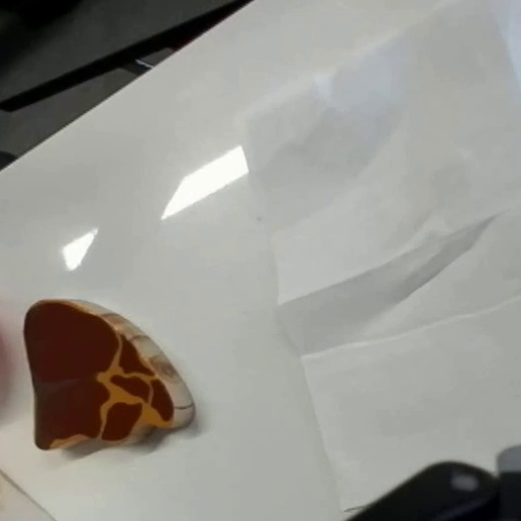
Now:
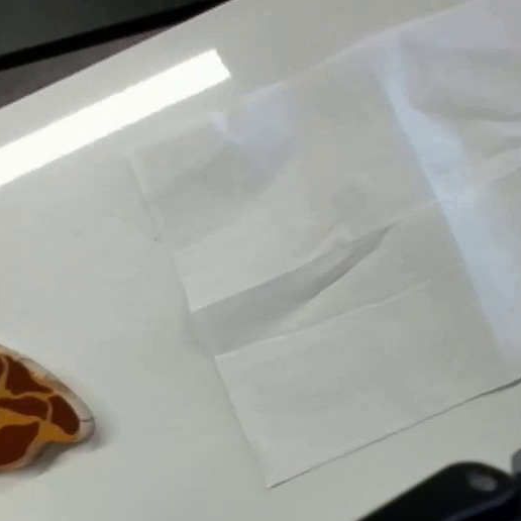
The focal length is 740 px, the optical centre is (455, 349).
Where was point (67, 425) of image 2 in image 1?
[163, 410]
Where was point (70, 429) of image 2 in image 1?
[165, 415]
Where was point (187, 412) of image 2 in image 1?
[273, 413]
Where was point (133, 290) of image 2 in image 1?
[235, 274]
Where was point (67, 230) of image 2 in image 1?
[183, 207]
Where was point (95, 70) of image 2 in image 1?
[216, 30]
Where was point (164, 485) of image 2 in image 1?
[248, 486]
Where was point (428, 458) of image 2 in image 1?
hidden
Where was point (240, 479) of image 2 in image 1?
[316, 495]
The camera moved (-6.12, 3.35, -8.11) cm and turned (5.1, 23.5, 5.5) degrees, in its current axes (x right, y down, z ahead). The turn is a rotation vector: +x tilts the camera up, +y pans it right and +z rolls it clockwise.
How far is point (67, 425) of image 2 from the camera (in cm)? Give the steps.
In image 1: (163, 410)
Lens distortion: small
With the camera's turn undone = (163, 410) rotated by (-5.1, -23.5, -5.5) degrees = (-280, 563)
Disparity in x = -280 - 67 = -347 px
Pixels from centre = -280 - 455 = -735 px
Depth = (focal length * move right - pixels from centre * move ahead) / disparity = (740 * (-6.12) - (-735) * (-8.11)) / (-347) = (-4528.8 - 5960.85) / (-347) = -10489.65 / (-347) = 30.2 cm
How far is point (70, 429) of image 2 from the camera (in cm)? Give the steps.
In image 1: (165, 415)
Lens distortion: small
With the camera's turn undone = (165, 415) rotated by (-5.1, -23.5, -5.5) degrees = (-276, 570)
Disparity in x = -276 - 70 = -346 px
Pixels from centre = -276 - 455 = -731 px
Depth = (focal length * move right - pixels from centre * move ahead) / disparity = (740 * (-6.12) - (-731) * (-8.11)) / (-346) = (-4528.8 - 5928.41) / (-346) = -10457.21 / (-346) = 30.2 cm
